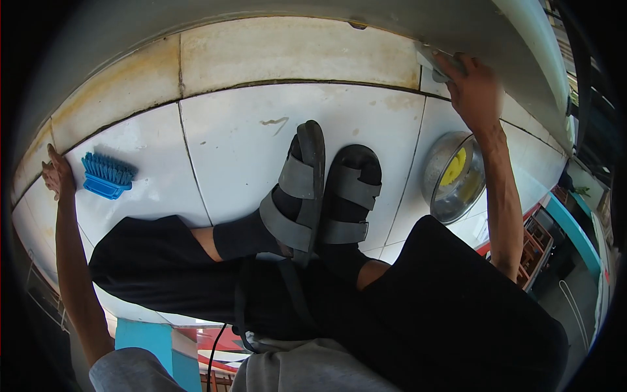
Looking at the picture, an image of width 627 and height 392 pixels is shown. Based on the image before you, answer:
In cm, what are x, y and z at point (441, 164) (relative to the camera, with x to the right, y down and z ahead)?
(21.9, -6.7, 30.7)

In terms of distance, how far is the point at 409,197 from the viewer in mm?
435

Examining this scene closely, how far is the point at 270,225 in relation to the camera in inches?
11.17

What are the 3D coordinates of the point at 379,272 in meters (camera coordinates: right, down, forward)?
(0.084, 0.098, 0.256)

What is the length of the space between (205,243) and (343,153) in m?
0.272

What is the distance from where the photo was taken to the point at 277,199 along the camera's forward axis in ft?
0.875

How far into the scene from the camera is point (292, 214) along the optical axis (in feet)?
0.870

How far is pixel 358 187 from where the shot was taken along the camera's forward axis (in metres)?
0.313

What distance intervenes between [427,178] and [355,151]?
15.8 centimetres

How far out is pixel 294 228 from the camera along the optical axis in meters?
0.279

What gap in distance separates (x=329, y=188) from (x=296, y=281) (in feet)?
0.537

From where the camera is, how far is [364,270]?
28.2cm

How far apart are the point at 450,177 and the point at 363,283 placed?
30.1 cm

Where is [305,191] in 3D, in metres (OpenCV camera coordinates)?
(-0.016, -0.012, 0.235)

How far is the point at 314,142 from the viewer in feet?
0.676

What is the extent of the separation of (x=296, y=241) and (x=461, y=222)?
652 millimetres

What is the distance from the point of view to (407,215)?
47.7 cm
